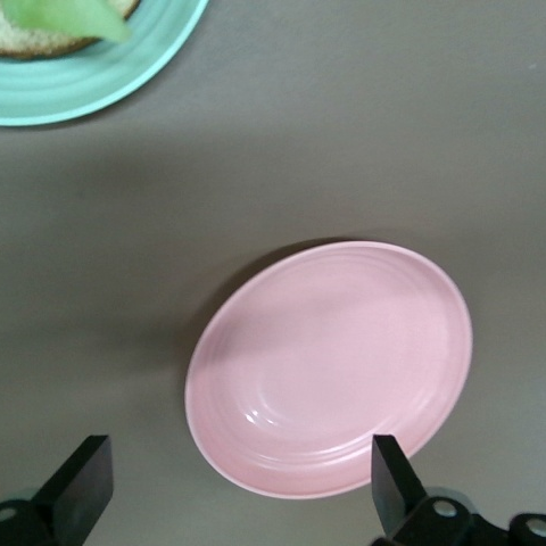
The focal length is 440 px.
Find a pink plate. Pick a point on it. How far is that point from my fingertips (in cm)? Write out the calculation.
Where the fingertips would meet: pixel (243, 444), depth ≈ 16.4 cm
Pink plate: pixel (341, 347), depth ≈ 30.8 cm
Ahead = object depth - fingertip depth = 30.8 - 16.4 = 14.4 cm
Right of the fingertips ≈ 6.0 cm
Down from the fingertips ≈ -1.4 cm
Straight-line distance = √(ahead² + right² + down²) = √(14.4² + 6.0² + (-1.4)²) = 15.7 cm
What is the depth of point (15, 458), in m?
0.280
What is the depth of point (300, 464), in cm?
32.9
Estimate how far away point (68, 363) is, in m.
0.266
